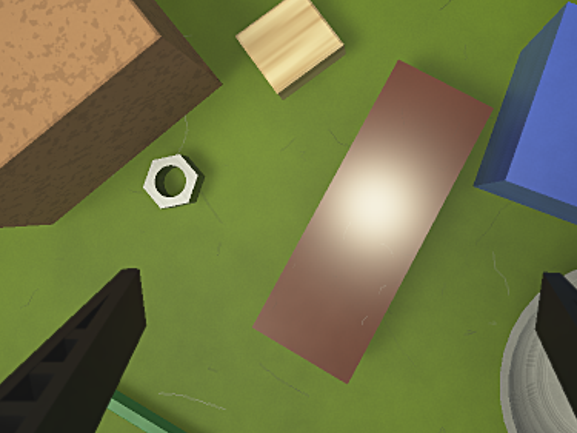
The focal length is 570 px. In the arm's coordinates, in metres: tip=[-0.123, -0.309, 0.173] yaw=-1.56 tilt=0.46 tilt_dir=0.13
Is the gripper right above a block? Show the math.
Block: pixel (373, 221)
Going straight down, the gripper lands at: (353, 264)
Offset right in the image ≈ 0.007 m
Offset up in the image ≈ 0.015 m
Image right, in the arm's axes = (cos(yaw), sin(yaw)) = (cos(-1.56), sin(-1.56)) = (0.011, -1.000)
Image up, in the arm's axes = (-sin(yaw), cos(yaw)) = (1.000, 0.011)
Move = offset right × image right + offset up × image up = 0.007 × (0.011, -1.000) + 0.015 × (1.000, 0.011) = (0.015, -0.007) m
New position = tip + move = (-0.123, -0.309) + (0.015, -0.007) = (-0.108, -0.316) m
Distance to move = √(0.015² + (-0.007)²) = 0.017 m
Lined up (within 0.02 m)? 0.017 < 0.02, so yes
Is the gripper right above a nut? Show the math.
Nut: pixel (160, 173)
Going straight down, the gripper lands at: (353, 264)
Offset right in the image ≈ -0.078 m
Offset up in the image ≈ 0.032 m
Image right, in the arm's axes = (cos(yaw), sin(yaw)) = (cos(-1.56), sin(-1.56)) = (0.011, -1.000)
Image up, in the arm's axes = (-sin(yaw), cos(yaw)) = (1.000, 0.011)
Move = offset right × image right + offset up × image up = -0.078 × (0.011, -1.000) + 0.032 × (1.000, 0.011) = (0.031, 0.078) m
New position = tip + move = (-0.123, -0.309) + (0.031, 0.078) = (-0.092, -0.231) m
Distance to move = √(0.031² + 0.078²) = 0.084 m
Lined up (within 0.02 m)? 0.084 ≥ 0.02, so no
